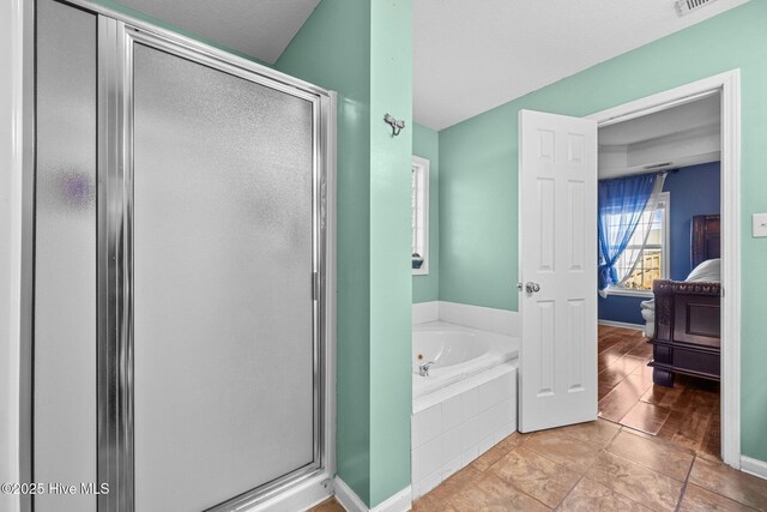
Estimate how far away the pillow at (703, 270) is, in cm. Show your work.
Endpoints: (685, 279), (720, 279)
Physical size ≈ 32.2 cm
Size in the image = 720 - 685 = 35 px
Focal length ≈ 310 px
Depth = focal length · physical size / size in the image = 310 · 32.2 / 35 = 285.2 cm
